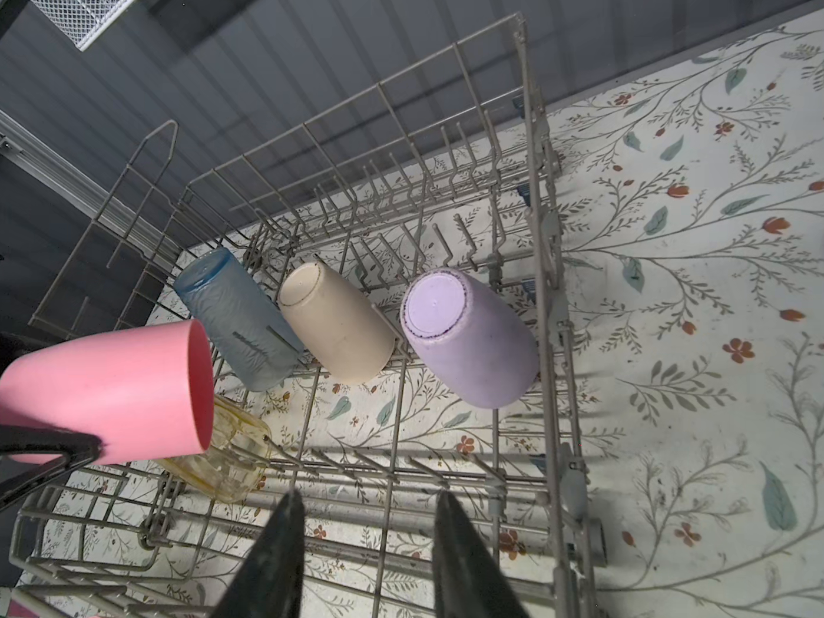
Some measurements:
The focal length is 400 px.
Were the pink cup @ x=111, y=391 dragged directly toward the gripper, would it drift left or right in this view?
right

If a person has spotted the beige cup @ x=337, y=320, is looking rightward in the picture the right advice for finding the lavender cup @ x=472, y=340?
yes

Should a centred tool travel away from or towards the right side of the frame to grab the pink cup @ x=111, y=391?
away from

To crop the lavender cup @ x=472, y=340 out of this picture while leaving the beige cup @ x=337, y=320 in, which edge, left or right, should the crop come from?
right

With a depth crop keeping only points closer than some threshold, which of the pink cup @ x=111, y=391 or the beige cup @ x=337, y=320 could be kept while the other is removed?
the pink cup

